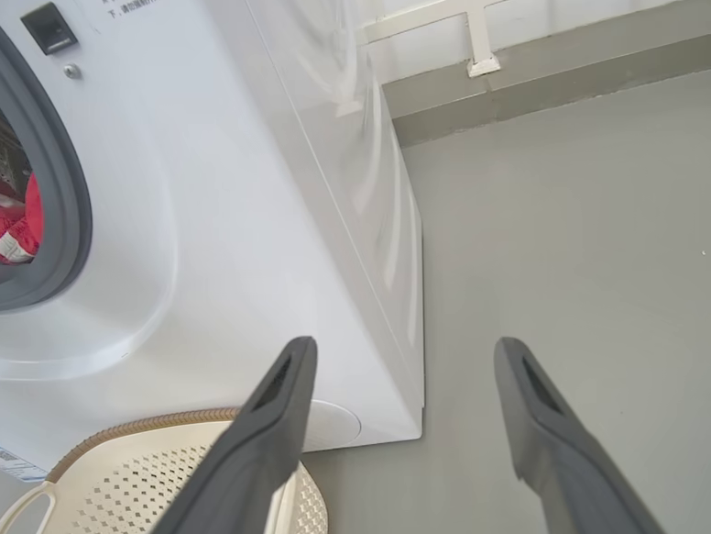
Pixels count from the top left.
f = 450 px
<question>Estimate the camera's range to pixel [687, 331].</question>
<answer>19.4 inches</answer>
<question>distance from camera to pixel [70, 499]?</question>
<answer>18.5 inches</answer>
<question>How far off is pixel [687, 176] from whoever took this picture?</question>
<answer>27.2 inches</answer>
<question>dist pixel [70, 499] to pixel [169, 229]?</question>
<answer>13.9 inches</answer>
